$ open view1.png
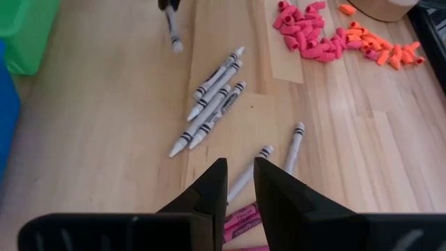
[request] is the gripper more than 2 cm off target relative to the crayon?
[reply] Yes
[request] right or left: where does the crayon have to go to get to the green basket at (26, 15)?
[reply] Left
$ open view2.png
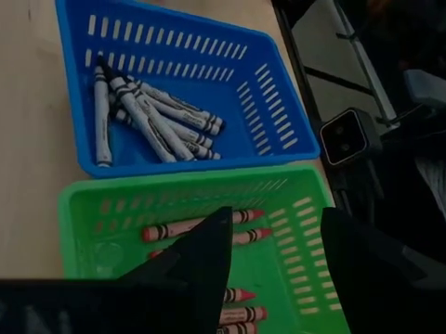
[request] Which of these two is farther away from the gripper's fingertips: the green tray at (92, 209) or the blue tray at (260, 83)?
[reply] The blue tray
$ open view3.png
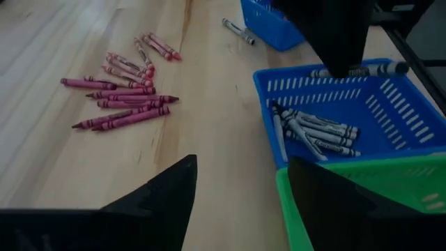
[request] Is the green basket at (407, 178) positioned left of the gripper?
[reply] No
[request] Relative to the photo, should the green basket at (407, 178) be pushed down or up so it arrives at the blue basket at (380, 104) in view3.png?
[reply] Up
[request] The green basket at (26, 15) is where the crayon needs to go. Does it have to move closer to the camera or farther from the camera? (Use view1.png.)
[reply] Closer
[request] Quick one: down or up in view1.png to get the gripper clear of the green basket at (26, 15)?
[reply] Down
